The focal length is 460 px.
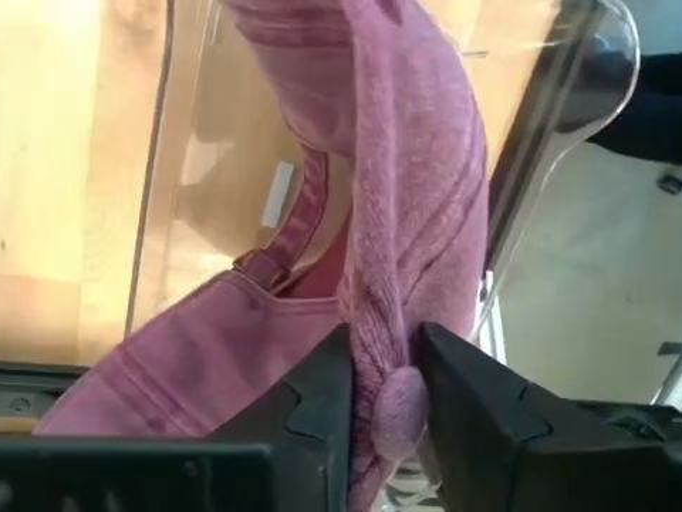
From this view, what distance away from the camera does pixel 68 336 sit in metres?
0.261

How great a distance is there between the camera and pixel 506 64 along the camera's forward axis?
0.912 feet

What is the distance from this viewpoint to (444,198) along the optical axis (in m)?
0.108

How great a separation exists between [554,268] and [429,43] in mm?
1245

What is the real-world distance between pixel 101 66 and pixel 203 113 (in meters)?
0.051

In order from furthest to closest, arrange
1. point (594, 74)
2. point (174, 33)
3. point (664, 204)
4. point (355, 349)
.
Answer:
point (664, 204), point (594, 74), point (174, 33), point (355, 349)

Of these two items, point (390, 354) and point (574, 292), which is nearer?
point (390, 354)

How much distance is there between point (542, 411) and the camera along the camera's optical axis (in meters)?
0.062

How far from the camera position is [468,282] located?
0.110 metres

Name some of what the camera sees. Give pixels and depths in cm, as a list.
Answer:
- hat (398,214): 10.5 cm

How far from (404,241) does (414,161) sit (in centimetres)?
1.9

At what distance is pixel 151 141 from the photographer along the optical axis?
0.236m

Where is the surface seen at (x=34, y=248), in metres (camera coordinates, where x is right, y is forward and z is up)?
(-0.162, 0.238, 0.004)

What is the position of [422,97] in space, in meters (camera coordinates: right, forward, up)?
(0.019, 0.108, 0.037)

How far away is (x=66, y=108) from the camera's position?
21.9 cm

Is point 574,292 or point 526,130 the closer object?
point 526,130

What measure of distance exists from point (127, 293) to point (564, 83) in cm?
29.6

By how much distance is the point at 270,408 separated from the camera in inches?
2.52
